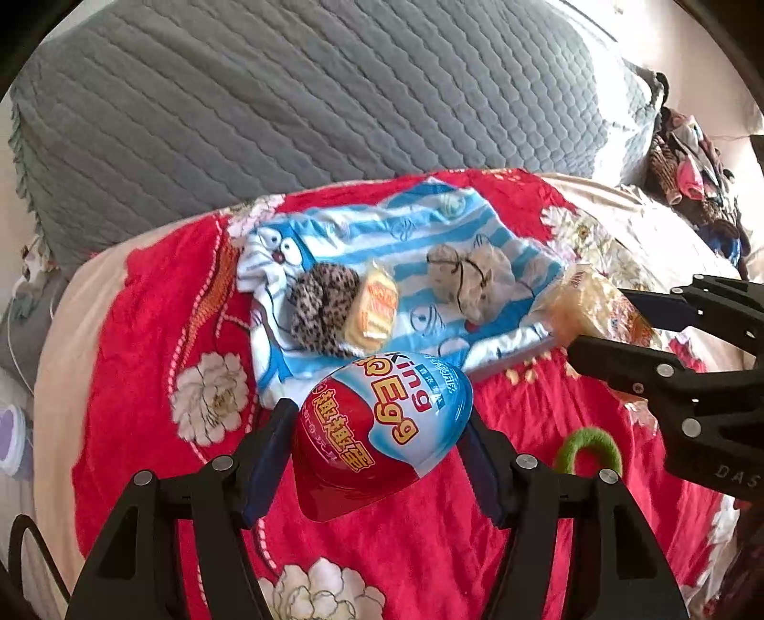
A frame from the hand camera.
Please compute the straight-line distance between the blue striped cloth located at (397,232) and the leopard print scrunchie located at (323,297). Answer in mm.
142
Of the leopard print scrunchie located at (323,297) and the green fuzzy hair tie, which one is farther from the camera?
leopard print scrunchie
